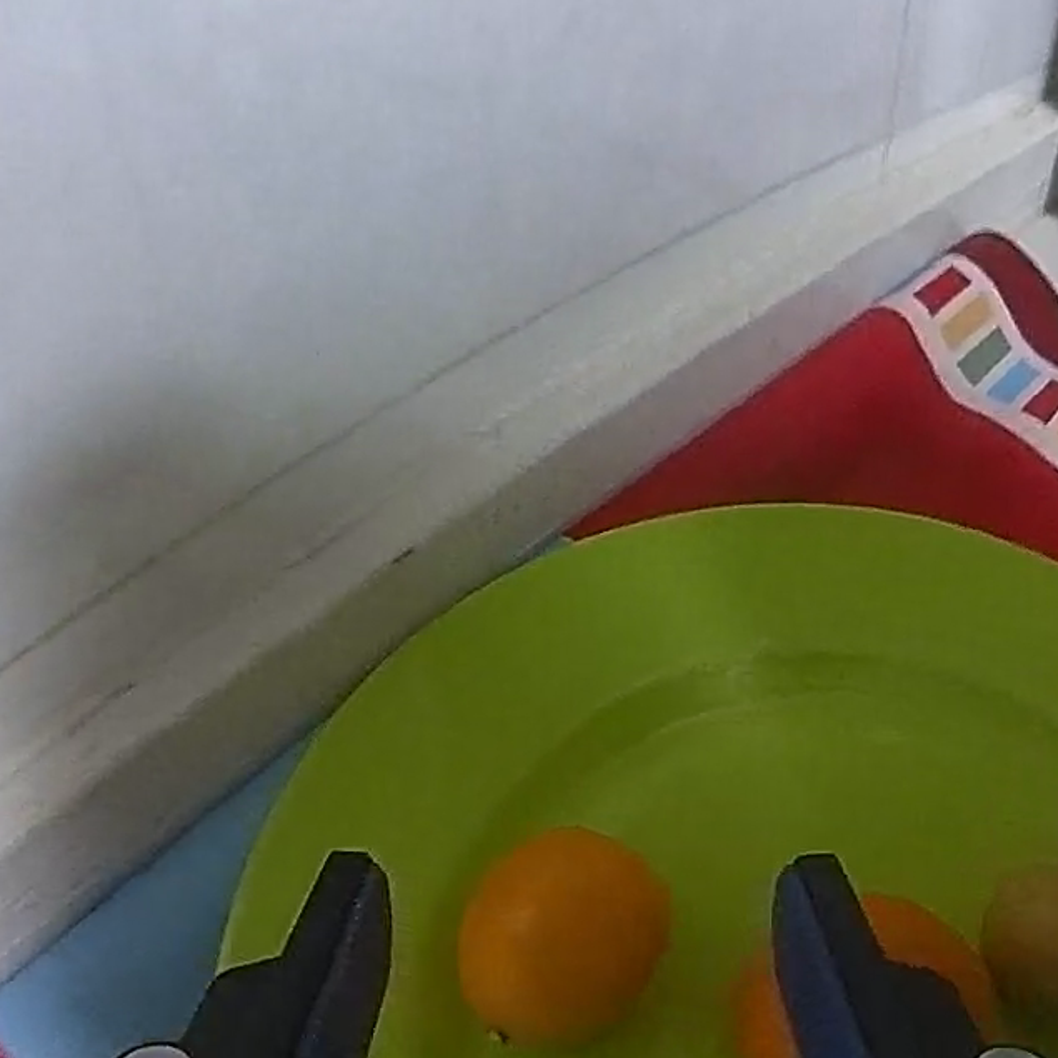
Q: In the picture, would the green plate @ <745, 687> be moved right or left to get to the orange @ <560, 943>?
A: left
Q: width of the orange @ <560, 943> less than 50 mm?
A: yes
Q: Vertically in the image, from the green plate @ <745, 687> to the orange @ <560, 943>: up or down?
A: down
